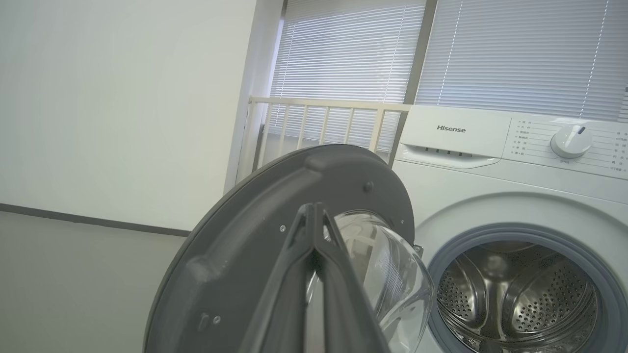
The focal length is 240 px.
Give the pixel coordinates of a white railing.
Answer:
(324, 122)

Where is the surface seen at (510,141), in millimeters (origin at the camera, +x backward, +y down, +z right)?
(-448, -95, 375)

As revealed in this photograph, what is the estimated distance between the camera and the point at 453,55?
43.47 inches

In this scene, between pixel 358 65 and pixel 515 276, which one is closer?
pixel 515 276

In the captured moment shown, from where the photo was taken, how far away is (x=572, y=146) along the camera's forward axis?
396 millimetres

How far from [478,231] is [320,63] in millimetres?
1341

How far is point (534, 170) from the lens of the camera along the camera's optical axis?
42.7cm

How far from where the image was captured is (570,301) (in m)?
0.66

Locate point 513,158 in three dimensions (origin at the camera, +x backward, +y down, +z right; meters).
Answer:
(-0.444, -0.061, 0.377)

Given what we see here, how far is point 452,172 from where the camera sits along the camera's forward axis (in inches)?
19.64

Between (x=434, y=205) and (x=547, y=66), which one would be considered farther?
(x=547, y=66)

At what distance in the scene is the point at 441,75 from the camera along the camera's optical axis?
3.701ft

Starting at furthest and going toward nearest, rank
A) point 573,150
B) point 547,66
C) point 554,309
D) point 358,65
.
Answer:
point 358,65
point 547,66
point 554,309
point 573,150

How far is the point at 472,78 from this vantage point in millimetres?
1062

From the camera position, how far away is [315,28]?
147.6cm

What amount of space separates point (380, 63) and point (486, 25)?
1.602 ft

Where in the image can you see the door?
(245, 236)

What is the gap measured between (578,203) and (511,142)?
15.0 centimetres

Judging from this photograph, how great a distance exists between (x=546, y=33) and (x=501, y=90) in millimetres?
276
